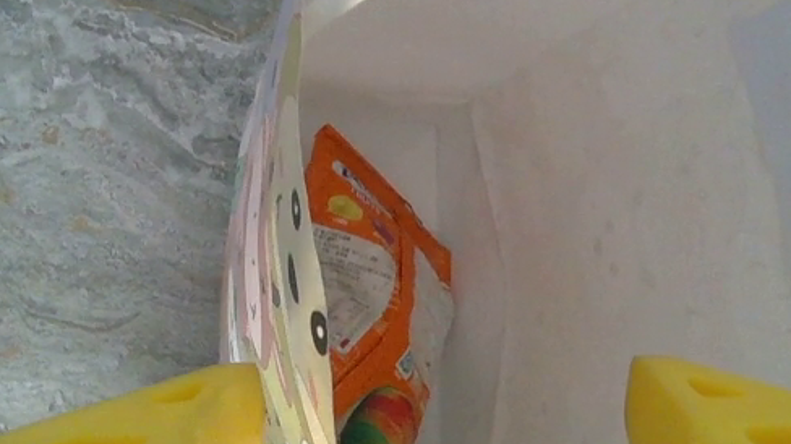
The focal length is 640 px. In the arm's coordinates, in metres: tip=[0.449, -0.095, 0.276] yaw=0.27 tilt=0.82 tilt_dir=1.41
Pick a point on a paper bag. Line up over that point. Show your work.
Paper bag: pixel (595, 7)
Where the gripper would land: (234, 351)
Error right in the picture ≈ 0.103 m
Error up in the picture ≈ 0.130 m
Picture right, in the arm's axes = (cos(yaw), sin(yaw)) = (cos(0.27), sin(0.27)) = (0.964, 0.267)
Picture up, in the arm's axes = (-sin(yaw), cos(yaw)) = (-0.267, 0.964)
Move = error right * picture right + error up * picture up = 0.103 * (0.964, 0.267) + 0.130 * (-0.267, 0.964) = (0.065, 0.153) m
New position = tip + move = (0.449, -0.095) + (0.065, 0.153) = (0.514, 0.058) m
Length of the move = sqrt(0.065^2 + 0.153^2) = 0.166 m
Lined up already (within 0.02 m)? 0.166 >= 0.02, so no
